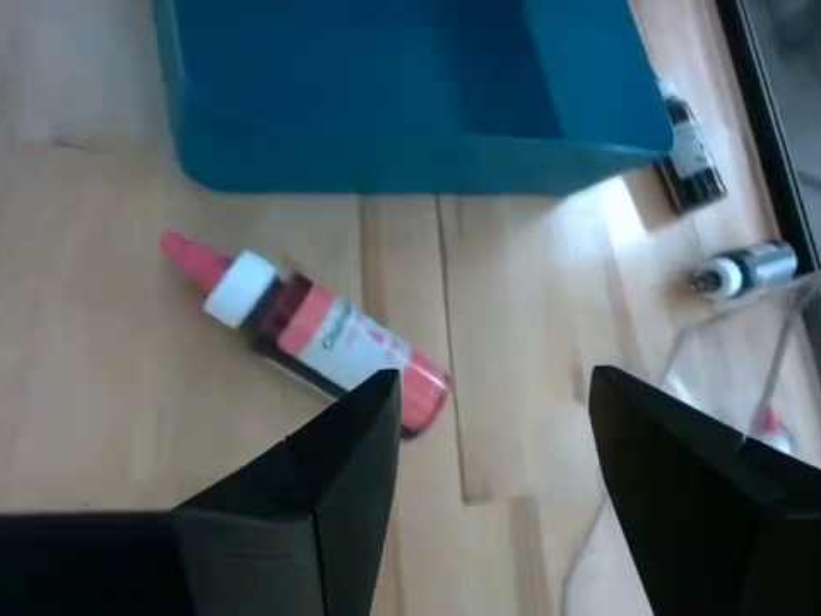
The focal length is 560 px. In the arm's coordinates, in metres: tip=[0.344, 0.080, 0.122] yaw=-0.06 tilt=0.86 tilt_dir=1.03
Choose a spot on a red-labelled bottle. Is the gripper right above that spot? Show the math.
Red-labelled bottle: pixel (308, 331)
Where the gripper would land: (319, 462)
Offset right in the picture ~ -0.018 m
Offset up in the picture ~ 0.042 m
Picture right, in the arm's axes = (cos(yaw), sin(yaw)) = (cos(-0.06), sin(-0.06)) = (0.998, -0.060)
Picture up, in the arm's axes = (-sin(yaw), cos(yaw)) = (0.060, 0.998)
Move = offset right * picture right + offset up * picture up = -0.018 * (0.998, -0.060) + 0.042 * (0.060, 0.998) = (-0.015, 0.043) m
New position = tip + move = (0.344, 0.080) + (-0.015, 0.043) = (0.329, 0.123) m
Length of the move = sqrt((-0.015)**2 + 0.043**2) = 0.046 m
Lined up (within 0.02 m)? 0.046 >= 0.02, so no
